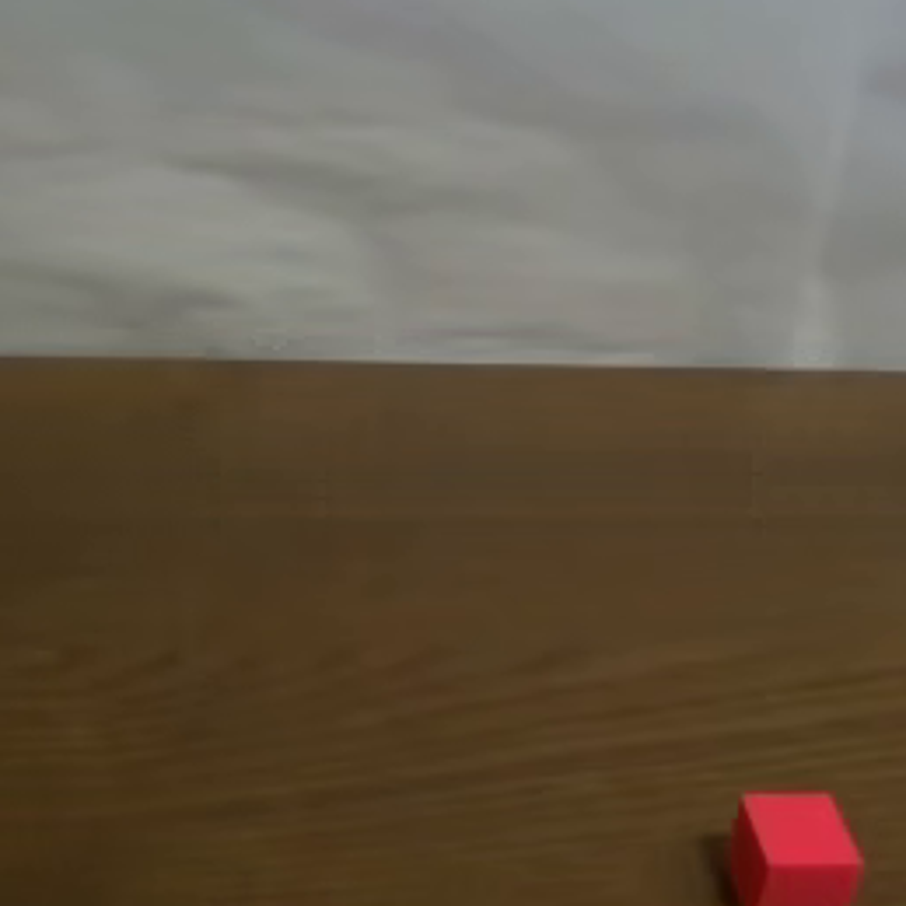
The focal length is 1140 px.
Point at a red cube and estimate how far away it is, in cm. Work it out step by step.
Position in the image: (799, 865)
Edge pixels: (732, 862), (862, 862)
Apparent span = 862 − 732 = 130 px
Physical span ≈ 3.4 cm
Distance = focal length × physical span / apparent span = 1140 × 3.4 / 130 = 29.8 cm
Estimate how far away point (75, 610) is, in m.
0.432
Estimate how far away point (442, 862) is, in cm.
32.8
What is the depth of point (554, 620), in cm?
43.6
